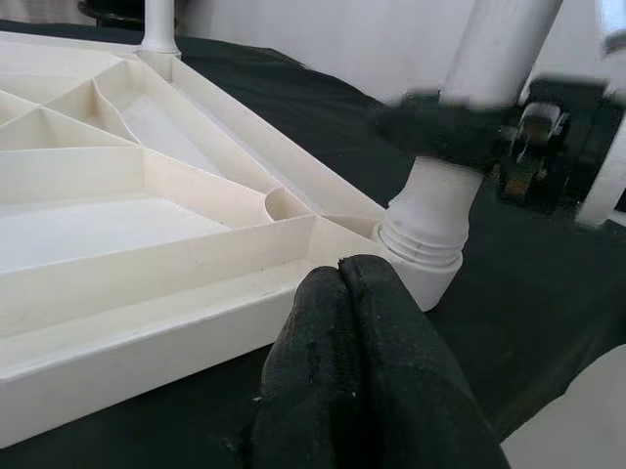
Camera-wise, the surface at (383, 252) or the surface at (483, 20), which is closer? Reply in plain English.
The closer one is the surface at (483, 20).
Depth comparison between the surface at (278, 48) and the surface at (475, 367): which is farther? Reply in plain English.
The surface at (278, 48), it's more distant.
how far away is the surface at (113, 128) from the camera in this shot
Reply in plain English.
It's 32.7 cm away.
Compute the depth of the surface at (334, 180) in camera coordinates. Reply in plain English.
Looks like 28.9 cm.
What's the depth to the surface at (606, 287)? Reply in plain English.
Depth: 32.6 cm.
